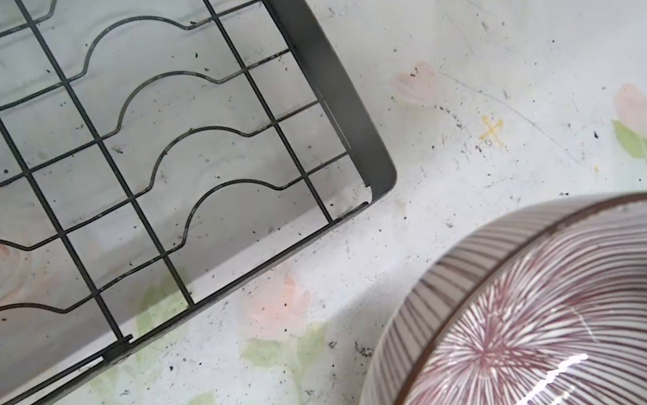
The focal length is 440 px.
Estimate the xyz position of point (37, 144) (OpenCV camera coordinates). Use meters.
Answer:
(-0.159, -0.030, 0.268)

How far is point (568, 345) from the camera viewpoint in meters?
0.128

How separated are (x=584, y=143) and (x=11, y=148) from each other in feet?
1.283

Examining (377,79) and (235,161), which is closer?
(235,161)

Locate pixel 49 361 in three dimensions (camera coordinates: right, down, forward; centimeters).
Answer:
(-14.7, 8.1, 25.3)

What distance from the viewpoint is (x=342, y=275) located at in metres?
0.287

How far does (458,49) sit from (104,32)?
23.7 centimetres

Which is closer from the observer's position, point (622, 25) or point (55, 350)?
point (55, 350)

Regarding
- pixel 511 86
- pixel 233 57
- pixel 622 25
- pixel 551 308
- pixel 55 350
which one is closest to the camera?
pixel 551 308

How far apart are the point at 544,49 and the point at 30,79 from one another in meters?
0.360

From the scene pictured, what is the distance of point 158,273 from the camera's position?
269 mm

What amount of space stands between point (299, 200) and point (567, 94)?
237 millimetres

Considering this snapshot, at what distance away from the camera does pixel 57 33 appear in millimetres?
281

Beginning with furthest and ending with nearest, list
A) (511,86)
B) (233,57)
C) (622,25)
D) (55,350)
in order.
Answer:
(622,25)
(511,86)
(233,57)
(55,350)

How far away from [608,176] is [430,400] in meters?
0.302

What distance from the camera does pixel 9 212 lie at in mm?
260

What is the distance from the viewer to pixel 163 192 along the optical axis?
27.5 centimetres

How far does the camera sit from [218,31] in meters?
0.299

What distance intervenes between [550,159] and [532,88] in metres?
0.055

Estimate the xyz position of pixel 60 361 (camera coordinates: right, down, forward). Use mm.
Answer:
(-141, 82, 254)

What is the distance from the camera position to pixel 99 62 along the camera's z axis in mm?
282

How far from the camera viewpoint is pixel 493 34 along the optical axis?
13.43 inches
